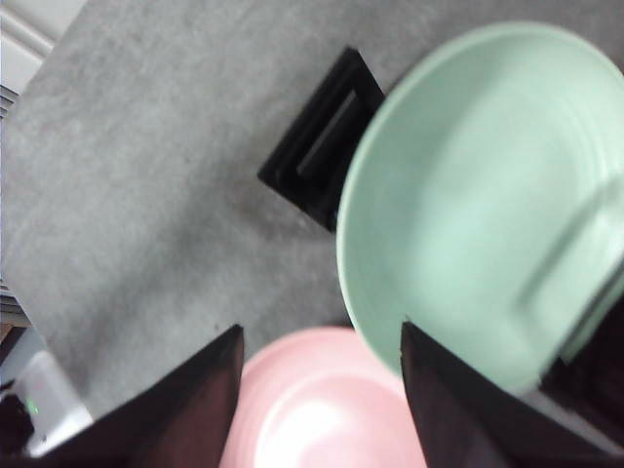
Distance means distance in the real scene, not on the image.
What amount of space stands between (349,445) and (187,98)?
0.381 metres

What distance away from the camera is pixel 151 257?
448mm

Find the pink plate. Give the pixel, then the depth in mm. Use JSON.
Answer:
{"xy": [322, 409], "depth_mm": 335}

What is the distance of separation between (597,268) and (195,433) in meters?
0.265

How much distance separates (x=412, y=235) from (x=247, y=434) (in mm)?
210

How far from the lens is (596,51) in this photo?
0.215 metres

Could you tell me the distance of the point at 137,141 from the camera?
0.499 metres

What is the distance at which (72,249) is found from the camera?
1.631 ft

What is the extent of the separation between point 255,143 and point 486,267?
256 mm

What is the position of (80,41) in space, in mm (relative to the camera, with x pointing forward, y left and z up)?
(593, 321, 257)

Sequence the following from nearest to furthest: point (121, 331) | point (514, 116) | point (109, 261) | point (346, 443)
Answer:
point (514, 116) < point (346, 443) < point (121, 331) < point (109, 261)

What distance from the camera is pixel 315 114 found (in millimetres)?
312

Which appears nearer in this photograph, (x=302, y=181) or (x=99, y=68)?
(x=302, y=181)

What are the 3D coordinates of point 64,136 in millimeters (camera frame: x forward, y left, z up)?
(554, 319, 121)

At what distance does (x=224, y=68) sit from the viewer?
473mm

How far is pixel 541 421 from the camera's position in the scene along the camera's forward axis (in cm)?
7.3

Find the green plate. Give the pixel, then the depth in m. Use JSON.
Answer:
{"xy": [478, 195], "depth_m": 0.254}

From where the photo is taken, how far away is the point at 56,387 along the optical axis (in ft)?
1.491

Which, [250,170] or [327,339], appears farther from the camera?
[250,170]
